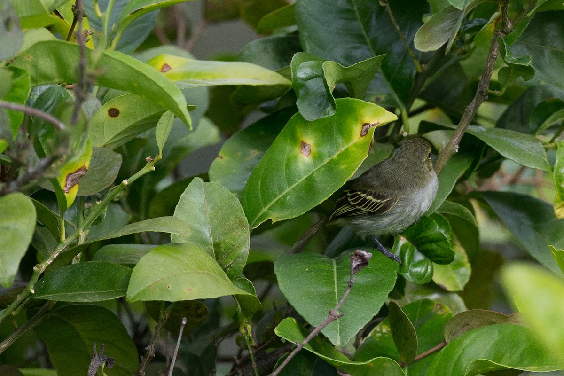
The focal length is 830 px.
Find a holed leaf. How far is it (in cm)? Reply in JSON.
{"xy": [310, 161], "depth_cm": 41.8}
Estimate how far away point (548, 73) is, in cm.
44.4
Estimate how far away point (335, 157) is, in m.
0.417
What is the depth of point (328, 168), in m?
0.416
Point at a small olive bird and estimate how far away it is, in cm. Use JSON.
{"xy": [386, 195], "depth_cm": 58.4}
